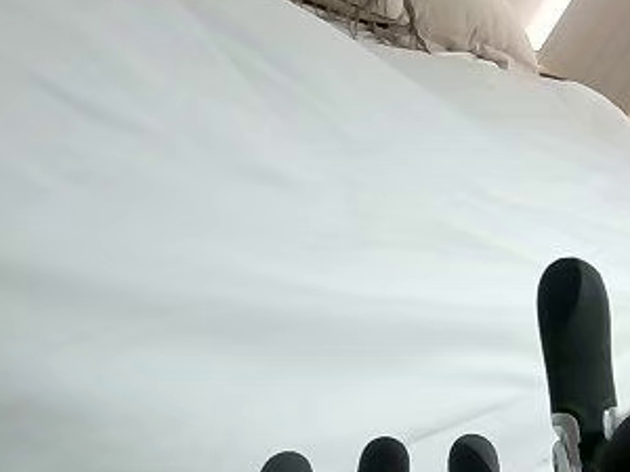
The camera sees the point at (376, 336) at a depth of 35.5 cm.
The camera sees the point at (150, 319) at a depth of 31.9 cm.
The camera sees the point at (341, 95) at a depth of 57.3 cm.
The camera sees the point at (475, 89) at a depth of 92.8 cm.
The camera sees the point at (427, 217) at a depth of 46.9 cm.
The camera sees the point at (521, 372) at a depth of 38.6 cm.
The distance between the lens and the point at (15, 271) is 32.8 cm.
